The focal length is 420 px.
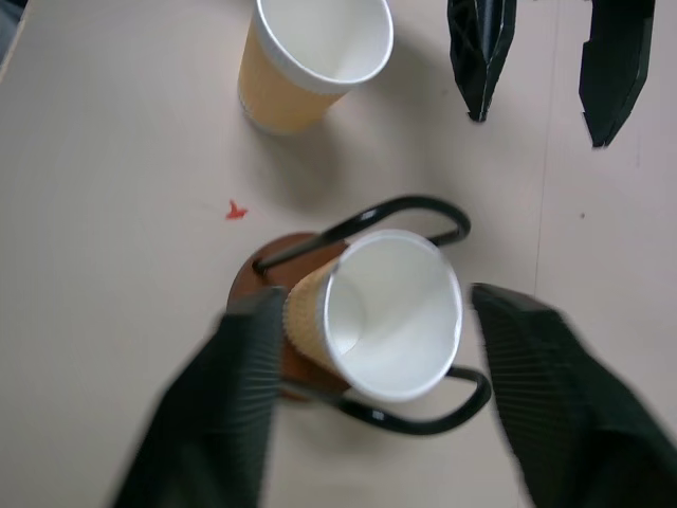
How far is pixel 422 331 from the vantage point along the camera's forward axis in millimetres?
214

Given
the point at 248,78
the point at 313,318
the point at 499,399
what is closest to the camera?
the point at 499,399

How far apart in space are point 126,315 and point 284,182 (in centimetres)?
12.1

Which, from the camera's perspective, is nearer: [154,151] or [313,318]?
[313,318]

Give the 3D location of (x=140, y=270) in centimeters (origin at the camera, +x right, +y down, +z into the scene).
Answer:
(-10.6, 0.9, 22.7)

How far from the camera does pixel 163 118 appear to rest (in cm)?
24.0

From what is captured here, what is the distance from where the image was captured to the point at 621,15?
18.0 cm

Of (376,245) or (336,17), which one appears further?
(336,17)

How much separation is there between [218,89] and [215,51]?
0.97 inches

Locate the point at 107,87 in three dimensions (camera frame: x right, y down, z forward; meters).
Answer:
(-0.125, -0.093, 0.229)

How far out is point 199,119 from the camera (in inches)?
9.81

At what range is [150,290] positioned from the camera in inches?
8.96

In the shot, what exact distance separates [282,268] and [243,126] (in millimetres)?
92

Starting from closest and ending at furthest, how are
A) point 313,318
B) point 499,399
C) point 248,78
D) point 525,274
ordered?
point 499,399
point 313,318
point 248,78
point 525,274

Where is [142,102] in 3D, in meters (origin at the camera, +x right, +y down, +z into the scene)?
(-0.109, -0.087, 0.236)

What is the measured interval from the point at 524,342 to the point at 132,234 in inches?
8.30

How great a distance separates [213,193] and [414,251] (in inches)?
4.99

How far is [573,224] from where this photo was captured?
0.390m

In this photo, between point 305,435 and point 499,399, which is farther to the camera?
point 305,435

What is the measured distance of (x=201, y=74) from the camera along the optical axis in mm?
252

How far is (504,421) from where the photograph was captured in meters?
0.085

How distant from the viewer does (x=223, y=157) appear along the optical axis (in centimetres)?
25.3

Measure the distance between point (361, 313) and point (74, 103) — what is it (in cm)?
20.3
